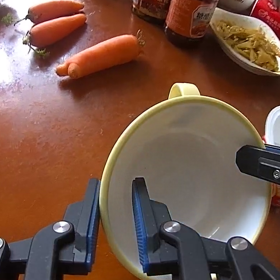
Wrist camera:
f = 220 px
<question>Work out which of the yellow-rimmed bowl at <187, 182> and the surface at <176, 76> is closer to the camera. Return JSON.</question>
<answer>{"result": "yellow-rimmed bowl at <187, 182>"}</answer>
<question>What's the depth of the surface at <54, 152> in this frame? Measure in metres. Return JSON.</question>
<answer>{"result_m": 0.185}</answer>
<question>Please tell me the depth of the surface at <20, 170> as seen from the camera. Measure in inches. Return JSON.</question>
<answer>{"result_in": 6.7}</answer>
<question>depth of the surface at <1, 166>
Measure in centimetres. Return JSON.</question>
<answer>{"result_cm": 16.7}</answer>
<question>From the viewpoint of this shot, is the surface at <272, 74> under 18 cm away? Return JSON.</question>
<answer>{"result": false}</answer>
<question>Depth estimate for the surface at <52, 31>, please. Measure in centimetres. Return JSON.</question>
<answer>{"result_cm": 23.3}</answer>
